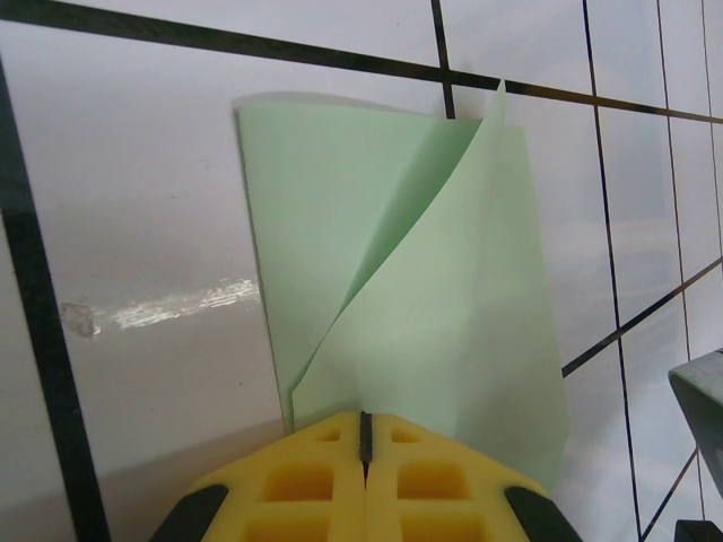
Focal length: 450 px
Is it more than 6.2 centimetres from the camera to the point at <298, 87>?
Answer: yep
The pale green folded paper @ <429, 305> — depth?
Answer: around 11.2 centimetres
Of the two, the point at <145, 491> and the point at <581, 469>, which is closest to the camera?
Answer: the point at <145, 491>
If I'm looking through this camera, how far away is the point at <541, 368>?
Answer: around 14.9 centimetres
